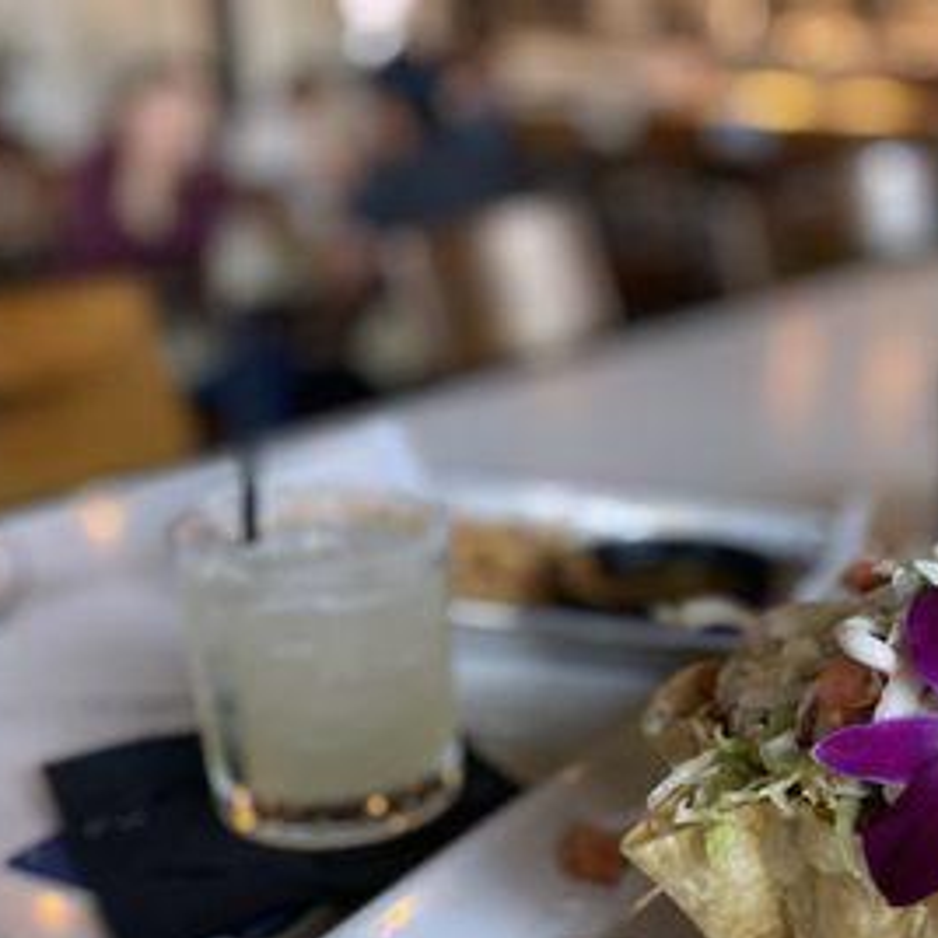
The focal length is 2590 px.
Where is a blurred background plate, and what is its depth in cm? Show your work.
Location: (638, 533)
Edges: (456, 568), (866, 544)
Apparent span = √((866 − 456)² + (568 − 544)²) = 411 px
True span ≈ 15.6 cm
Distance = focal length × true span / apparent span = 2590 × 15.6 / 411 = 98.3 cm
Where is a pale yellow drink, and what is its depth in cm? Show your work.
Location: (323, 670)
Edges: (306, 498), (341, 845)
Apparent span = √((341 − 306)² + (845 − 498)²) = 349 px
True span ≈ 9.9 cm
Distance = focal length × true span / apparent span = 2590 × 9.9 / 349 = 73.5 cm
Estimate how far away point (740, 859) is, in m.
0.61
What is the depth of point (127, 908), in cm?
68.7
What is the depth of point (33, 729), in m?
0.82
